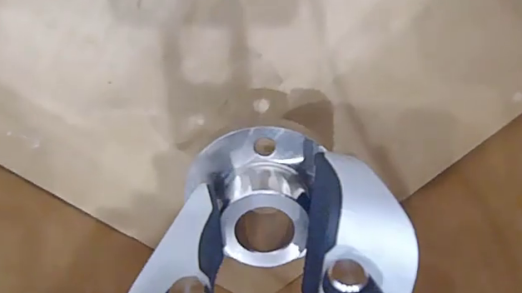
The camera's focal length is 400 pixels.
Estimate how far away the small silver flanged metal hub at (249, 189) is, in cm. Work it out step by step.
Actual size ≈ 4.6 cm
Edge pixels: (238, 261), (260, 127)
Size in pixels = √((260 - 238)² + (261 - 127)²) = 136 px
Distance from the camera = focal length × actual size / size in pixels = 400 × 4.6 / 136 = 13.5 cm
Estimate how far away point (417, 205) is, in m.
0.19
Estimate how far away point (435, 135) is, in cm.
17.2
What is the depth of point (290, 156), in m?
0.13
